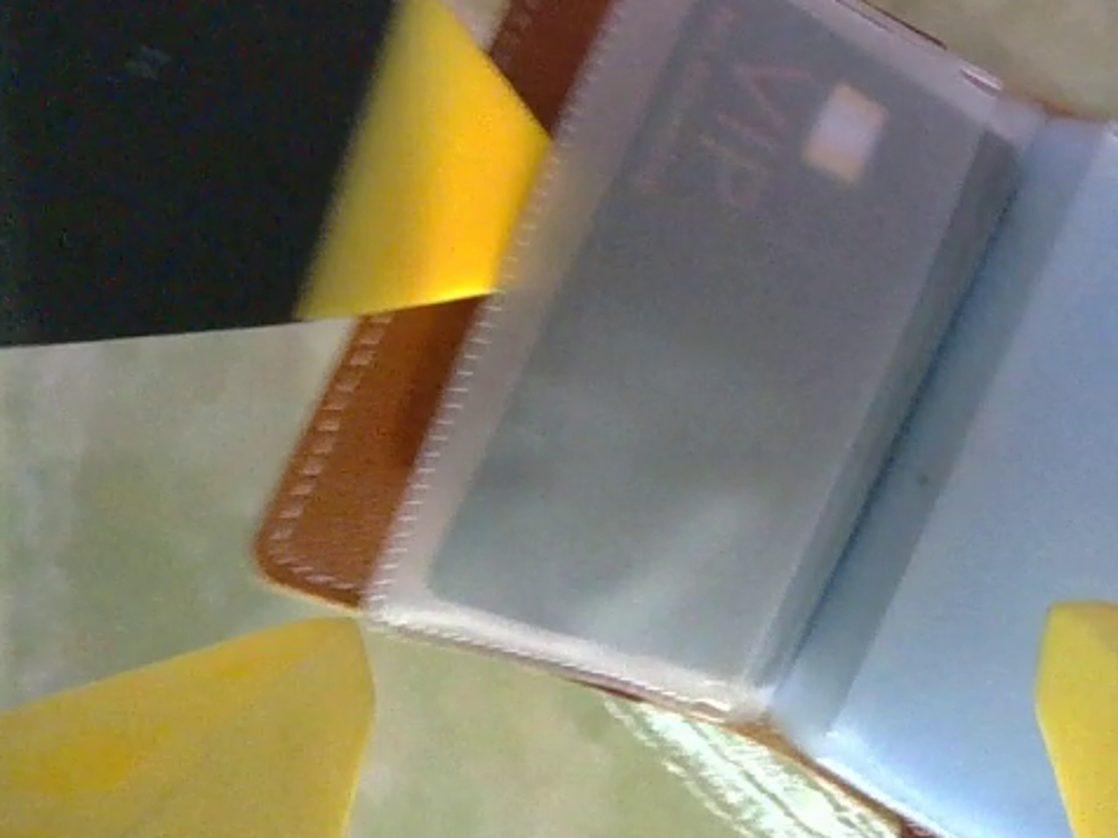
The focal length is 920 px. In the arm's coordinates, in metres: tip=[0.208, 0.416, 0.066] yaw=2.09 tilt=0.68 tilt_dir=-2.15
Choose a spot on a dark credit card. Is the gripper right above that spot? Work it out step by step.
Dark credit card: pixel (728, 248)
Where the gripper would land: (787, 602)
Offset right in the picture: about -0.001 m
Offset up in the picture: about 0.045 m
Picture right, in the arm's axes = (cos(yaw), sin(yaw)) = (cos(2.09), sin(2.09)) = (-0.496, 0.868)
Picture up, in the arm's axes = (-sin(yaw), cos(yaw)) = (-0.868, -0.496)
Move = offset right * picture right + offset up * picture up = -0.001 * (-0.496, 0.868) + 0.045 * (-0.868, -0.496) = (-0.039, -0.023) m
Target = tip + move = (0.208, 0.416) + (-0.039, -0.023) = (0.169, 0.393) m
Length of the move = sqrt((-0.039)^2 + (-0.023)^2) = 0.045 m
Lined up (within 0.02 m)? 0.045 >= 0.02, so no
